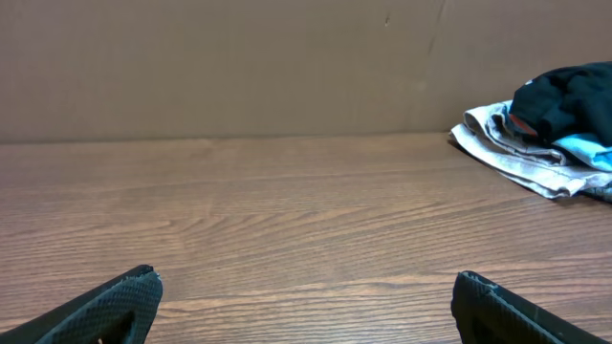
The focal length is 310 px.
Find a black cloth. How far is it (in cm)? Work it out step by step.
Position in the image: (561, 104)
Edges: (560, 68), (560, 138)
Size in the image = 138 - 68 = 70 px
Actual size: about 10.9 cm
Distance = focal length * actual size / size in the image = 310 * 10.9 / 70 = 48.3 cm
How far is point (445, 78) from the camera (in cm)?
61.7
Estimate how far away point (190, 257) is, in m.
0.331
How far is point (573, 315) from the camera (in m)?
0.288
